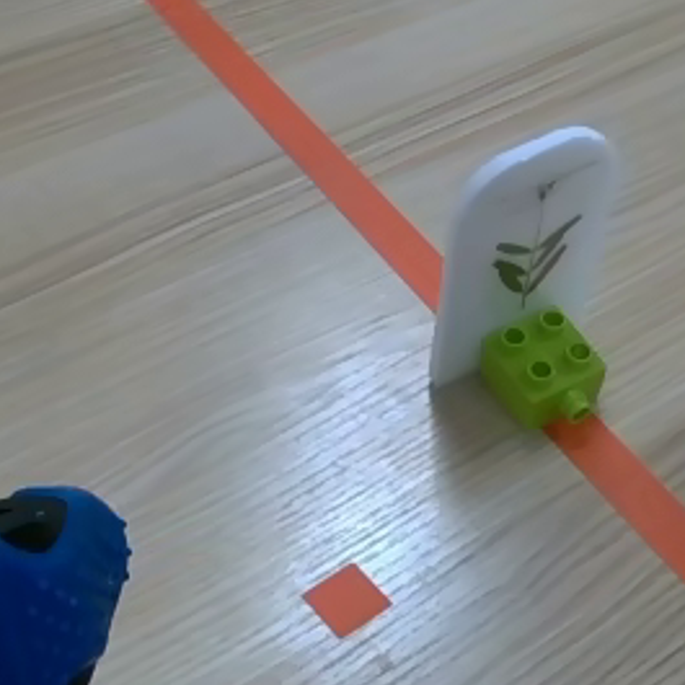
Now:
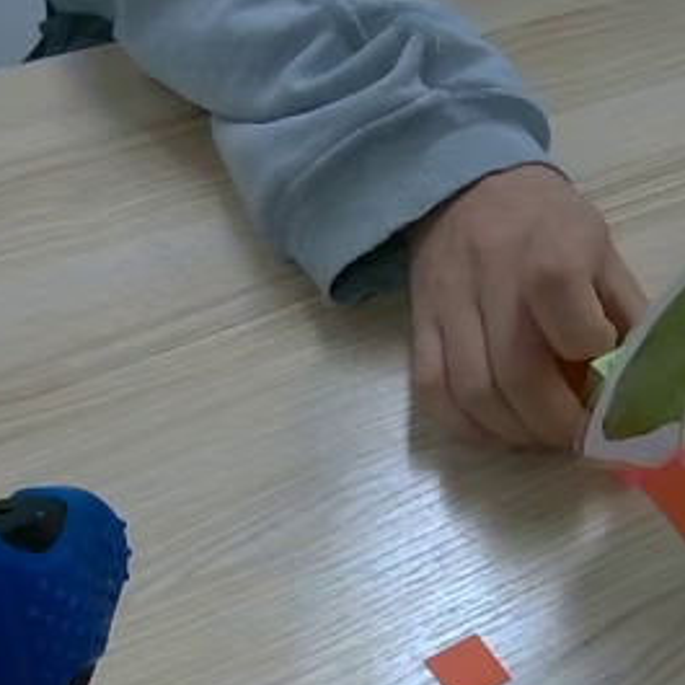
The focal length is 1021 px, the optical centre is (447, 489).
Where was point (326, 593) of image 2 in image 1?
[197, 537]
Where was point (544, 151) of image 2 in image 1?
moved
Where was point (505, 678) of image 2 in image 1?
[386, 604]
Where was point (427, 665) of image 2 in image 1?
[305, 599]
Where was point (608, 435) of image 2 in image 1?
moved
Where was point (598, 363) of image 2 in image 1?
moved
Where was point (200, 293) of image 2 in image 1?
[40, 240]
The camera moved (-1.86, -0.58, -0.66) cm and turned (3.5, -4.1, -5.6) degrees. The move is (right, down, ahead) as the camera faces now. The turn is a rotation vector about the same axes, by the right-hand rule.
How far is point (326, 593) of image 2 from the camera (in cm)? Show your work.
Match in image 1: (197, 537)
Lens distortion: small
Without the rotation = (197, 537) rotated by (-3.5, 4.1, 5.6) degrees = (266, 578)
Parallax in x = 266 - 326 = -60 px
Pixels from centre = 266 - 447 = -181 px
Depth = (focal length * move right - pixels from centre * move ahead) / parallax = (1021 * (-1.86) - (-181) * (-0.66)) / (-60) = (-1899.06 - 119.46) / (-60) = -2018.52 / (-60) = 33.6 cm
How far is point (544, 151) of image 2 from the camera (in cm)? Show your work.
Match in image 1: it moved, so can't triangulate
Estimated depth: about 38.1 cm
